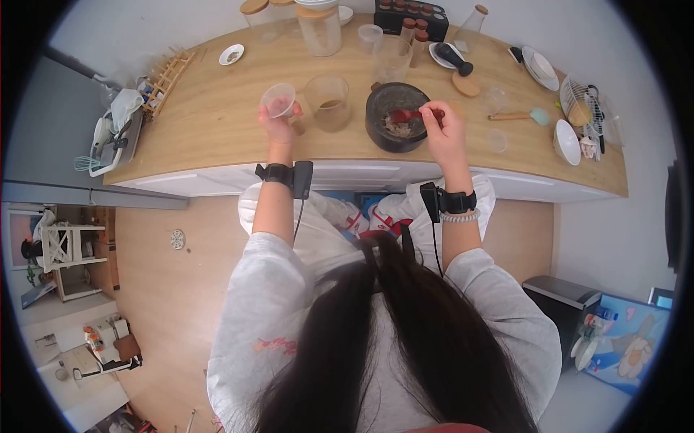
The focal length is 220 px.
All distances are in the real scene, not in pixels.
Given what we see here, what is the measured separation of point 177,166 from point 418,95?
0.66 meters

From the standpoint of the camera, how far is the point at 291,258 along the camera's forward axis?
358mm

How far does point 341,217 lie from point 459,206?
1.576ft

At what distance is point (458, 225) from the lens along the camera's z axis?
35.6cm

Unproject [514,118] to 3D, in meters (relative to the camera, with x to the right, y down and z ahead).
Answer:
(0.503, -0.291, 0.458)

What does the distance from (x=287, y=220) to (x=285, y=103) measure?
22.7 cm

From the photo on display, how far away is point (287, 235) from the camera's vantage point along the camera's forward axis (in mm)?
387

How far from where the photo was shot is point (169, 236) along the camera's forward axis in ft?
4.43

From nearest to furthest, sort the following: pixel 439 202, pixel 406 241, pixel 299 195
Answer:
1. pixel 439 202
2. pixel 299 195
3. pixel 406 241

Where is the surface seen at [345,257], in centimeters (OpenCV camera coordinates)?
(0.7, 8.4, 46.9)

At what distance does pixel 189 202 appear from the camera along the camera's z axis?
4.384ft

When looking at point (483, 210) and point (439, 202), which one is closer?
point (439, 202)

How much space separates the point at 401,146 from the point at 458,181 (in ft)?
0.56

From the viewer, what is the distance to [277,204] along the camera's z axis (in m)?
0.38

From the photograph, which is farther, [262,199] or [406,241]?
[406,241]

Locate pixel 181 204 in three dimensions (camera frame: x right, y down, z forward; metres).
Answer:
(-1.173, -0.101, 1.317)

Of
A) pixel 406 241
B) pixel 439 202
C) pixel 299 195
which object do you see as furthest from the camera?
pixel 406 241

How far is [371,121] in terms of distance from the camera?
0.40 m

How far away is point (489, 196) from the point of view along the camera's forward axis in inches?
20.34

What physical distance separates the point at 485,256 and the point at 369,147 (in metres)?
0.33

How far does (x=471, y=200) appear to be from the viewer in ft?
1.05

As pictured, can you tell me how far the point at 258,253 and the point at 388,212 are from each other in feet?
1.83

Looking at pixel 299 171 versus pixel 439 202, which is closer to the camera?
pixel 439 202
